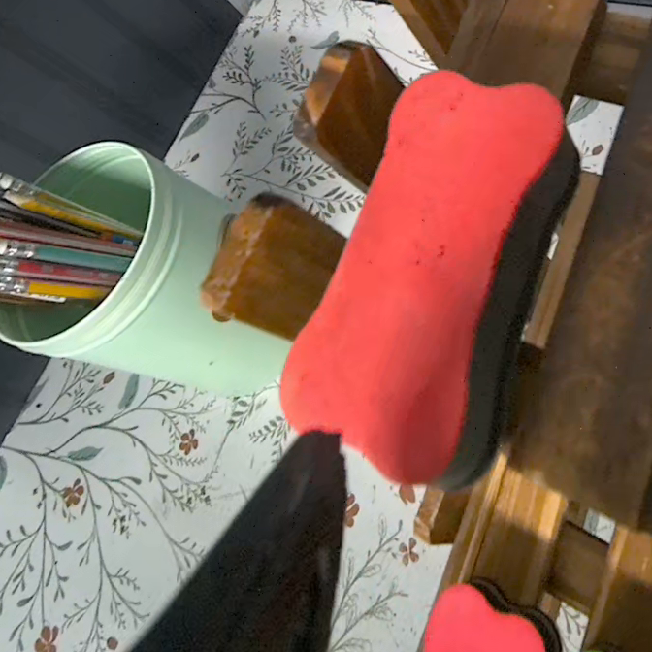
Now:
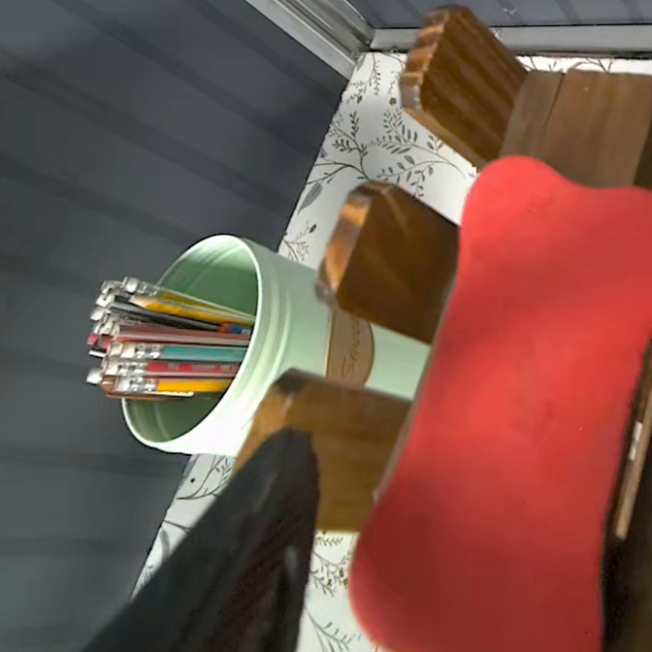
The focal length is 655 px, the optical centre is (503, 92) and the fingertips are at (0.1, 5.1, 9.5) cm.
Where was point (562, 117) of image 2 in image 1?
[510, 18]
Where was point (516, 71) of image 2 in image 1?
out of view
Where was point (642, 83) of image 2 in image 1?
out of view
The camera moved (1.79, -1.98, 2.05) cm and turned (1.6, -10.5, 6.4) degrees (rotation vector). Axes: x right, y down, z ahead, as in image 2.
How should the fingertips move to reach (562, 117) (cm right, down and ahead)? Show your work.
Same point in image 1: (510, 18)
Lens distortion: small
Without the rotation = (510, 18) rotated by (-1.6, 10.5, -6.4) degrees = (624, 28)
Disparity in y = 28 - 117 = -89 px
Pixels from centre = 28 - 92 = -64 px
Depth = (focal length * move down - pixels from centre * move ahead) / disparity = (655 * (-1.98) - (-64) * 2.05) / (-89) = (-1296.9 - (-131.2)) / (-89) = -1165.7 / (-89) = 13.1 cm
Right of the camera = (x - centre x) * depth / focal length = (562 - 503) * 13.1 / 655 = 1.2 cm
Down from the camera = (y - centre y) * depth / focal length = (117 - 92) * 13.1 / 655 = 0.5 cm
Offset = (right, down, depth) - fingertips = (1.2, 0.5, 13.1) - (0.1, 5.1, 9.5) = (1.1, -4.6, 3.6) cm
Would closing now pinch that exact spot? no
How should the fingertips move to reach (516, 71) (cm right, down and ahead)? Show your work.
Same point in image 1: out of view, so can't triangulate
Depth by eye: about 14.4 cm
Right of the camera = (x - centre x) * depth / focal length = (516 - 503) * 14.4 / 655 = 0.3 cm
Down from the camera = (y - centre y) * depth / focal length = (71 - 92) * 14.4 / 655 = -0.5 cm
Offset = (right, down, depth) - fingertips = (0.3, -0.5, 14.4) - (0.1, 5.1, 9.5) = (0.2, -5.6, 4.9) cm
Would closing now pinch that exact spot? no
